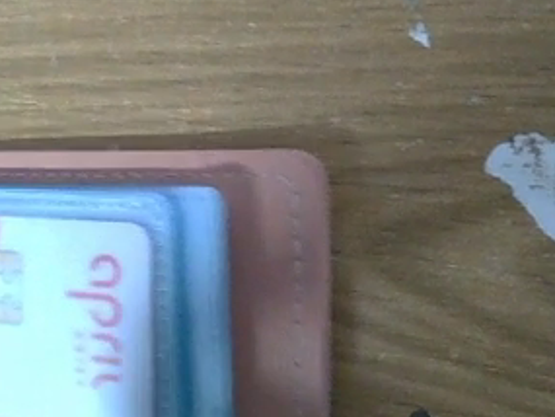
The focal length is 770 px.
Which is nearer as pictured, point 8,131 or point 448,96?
point 448,96

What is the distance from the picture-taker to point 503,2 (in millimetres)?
99

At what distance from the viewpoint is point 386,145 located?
0.10 meters

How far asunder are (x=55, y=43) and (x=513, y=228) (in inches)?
2.90

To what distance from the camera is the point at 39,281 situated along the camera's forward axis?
0.358 ft

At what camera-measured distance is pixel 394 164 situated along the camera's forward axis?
0.10 m

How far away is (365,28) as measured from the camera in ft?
0.34

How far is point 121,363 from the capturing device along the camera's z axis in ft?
0.35

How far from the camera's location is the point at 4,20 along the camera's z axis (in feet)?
0.40

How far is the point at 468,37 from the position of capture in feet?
0.33

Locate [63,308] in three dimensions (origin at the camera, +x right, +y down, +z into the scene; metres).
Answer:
(-0.031, 0.014, 0.108)

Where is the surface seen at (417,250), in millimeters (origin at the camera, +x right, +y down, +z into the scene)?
(19, 6, 106)

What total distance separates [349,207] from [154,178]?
0.03 meters

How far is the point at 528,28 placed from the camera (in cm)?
9.9

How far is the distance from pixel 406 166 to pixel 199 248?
0.099 feet

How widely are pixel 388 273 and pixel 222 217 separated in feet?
0.08

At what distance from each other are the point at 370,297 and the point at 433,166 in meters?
0.02

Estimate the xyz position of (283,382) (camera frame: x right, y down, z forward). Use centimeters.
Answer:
(0.1, 2.6, 11.3)

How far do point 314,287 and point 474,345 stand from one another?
23mm
